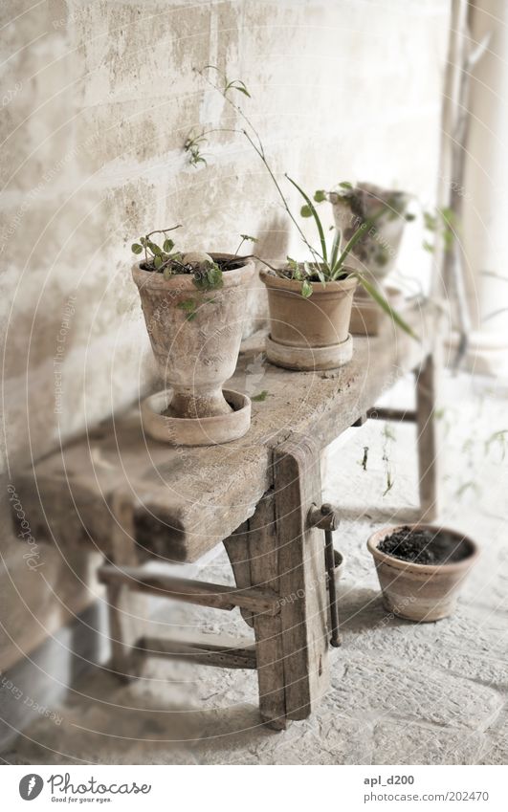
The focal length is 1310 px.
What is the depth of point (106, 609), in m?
3.02
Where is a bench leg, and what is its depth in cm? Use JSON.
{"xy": [300, 577], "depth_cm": 309.1}
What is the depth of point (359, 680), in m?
3.44
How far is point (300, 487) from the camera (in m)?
3.02
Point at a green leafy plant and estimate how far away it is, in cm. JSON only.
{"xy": [323, 247], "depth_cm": 323.4}
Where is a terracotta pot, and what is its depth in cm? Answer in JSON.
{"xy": [195, 336], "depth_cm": 285.7}
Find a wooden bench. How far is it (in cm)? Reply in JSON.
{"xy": [234, 512], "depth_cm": 286.4}
